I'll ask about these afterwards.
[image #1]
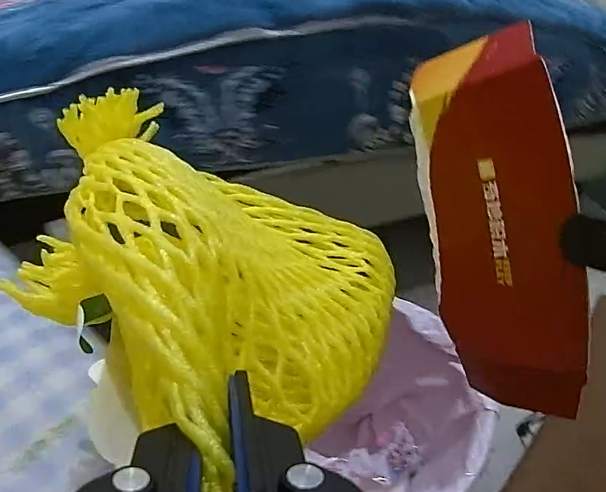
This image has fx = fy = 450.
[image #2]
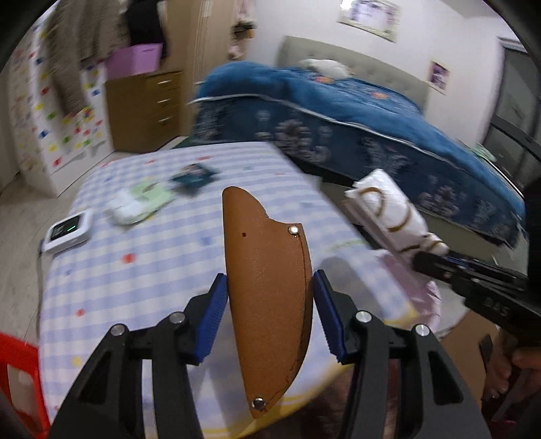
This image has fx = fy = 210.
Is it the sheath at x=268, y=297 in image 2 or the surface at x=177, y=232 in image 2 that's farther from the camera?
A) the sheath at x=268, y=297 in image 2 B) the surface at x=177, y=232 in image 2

B)

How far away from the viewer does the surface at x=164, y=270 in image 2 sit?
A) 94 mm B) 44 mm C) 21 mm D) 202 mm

D)

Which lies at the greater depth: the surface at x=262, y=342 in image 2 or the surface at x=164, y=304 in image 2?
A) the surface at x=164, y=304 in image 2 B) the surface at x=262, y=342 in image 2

A)

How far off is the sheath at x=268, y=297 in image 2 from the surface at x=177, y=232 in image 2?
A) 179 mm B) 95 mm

A)

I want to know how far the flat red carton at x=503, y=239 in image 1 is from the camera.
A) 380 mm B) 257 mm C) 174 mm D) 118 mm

C)

